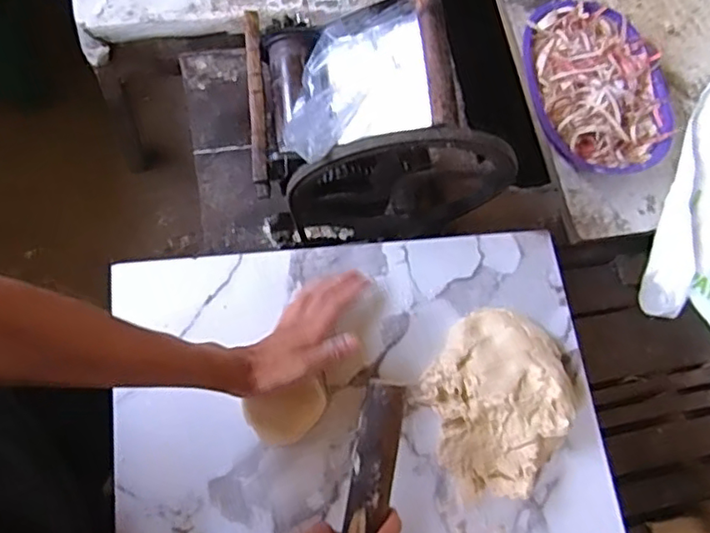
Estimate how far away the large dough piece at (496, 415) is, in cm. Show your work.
Opposite edges: (496, 308), (496, 497)
Actual span ≈ 19.1 cm
Apparent span = 497 - 308 = 189 px
Focal length ≈ 620 px
Distance from the camera = focal length * actual span / apparent span = 620 * 19.1 / 189 = 62.7 cm
